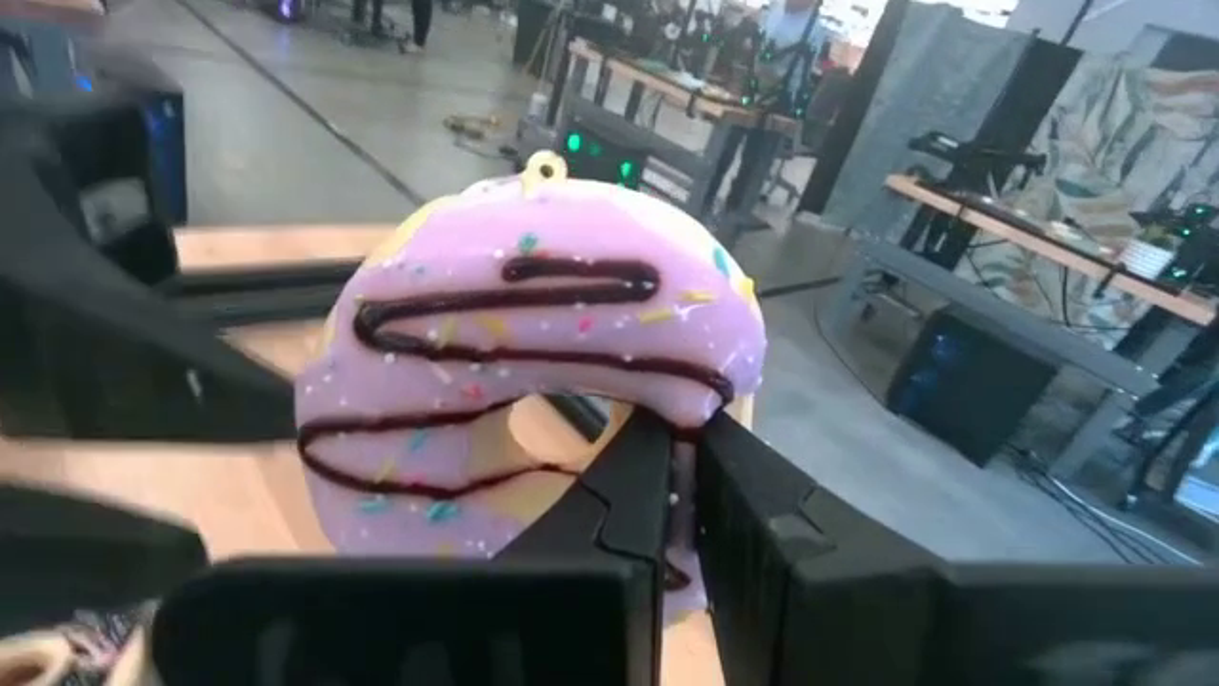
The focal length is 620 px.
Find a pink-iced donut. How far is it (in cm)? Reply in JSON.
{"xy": [547, 284], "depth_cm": 9.3}
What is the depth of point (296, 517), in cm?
38.3
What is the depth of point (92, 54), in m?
2.027
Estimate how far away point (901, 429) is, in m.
2.422
